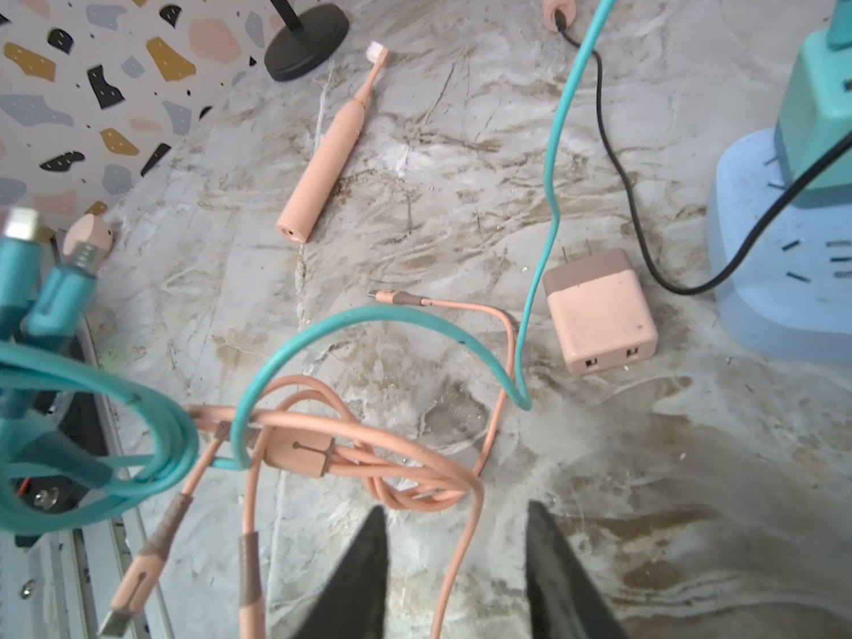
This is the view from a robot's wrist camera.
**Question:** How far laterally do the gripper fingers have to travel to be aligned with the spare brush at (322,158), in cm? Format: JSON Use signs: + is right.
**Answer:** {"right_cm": -11.5}

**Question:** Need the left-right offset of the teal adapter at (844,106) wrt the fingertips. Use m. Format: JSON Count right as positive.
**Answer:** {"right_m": 0.120}

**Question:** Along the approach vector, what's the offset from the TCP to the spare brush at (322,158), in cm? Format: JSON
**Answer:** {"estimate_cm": 27.0}

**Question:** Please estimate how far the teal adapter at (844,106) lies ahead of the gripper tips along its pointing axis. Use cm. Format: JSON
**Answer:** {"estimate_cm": 7.2}

